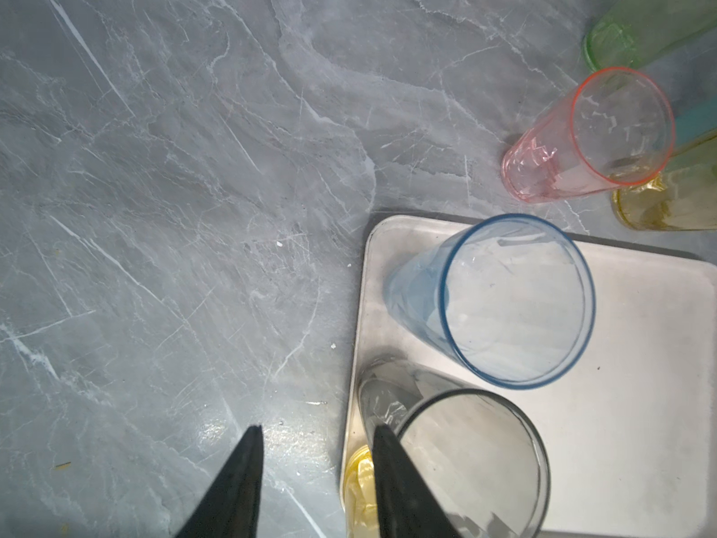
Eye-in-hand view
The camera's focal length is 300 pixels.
Prompt: Give me the range from the camera to the spot at pixel (x=60, y=449).
(A) 0.15 metres
(B) 0.23 metres
Response: (B)

Prompt: The spot at pixel (x=639, y=195) closer than 0.19 metres to the lens?
(A) Yes
(B) No
Response: (B)

Prompt: Between the spot at pixel (x=421, y=149) and the spot at pixel (x=607, y=466), how far is it?
(A) 0.11 metres
(B) 0.35 metres
(C) 0.19 metres
Response: (B)

Prompt: Quick one: how much further out is the spot at pixel (x=581, y=35) than the spot at pixel (x=272, y=499)?
(A) 0.15 metres
(B) 0.10 metres
Response: (B)

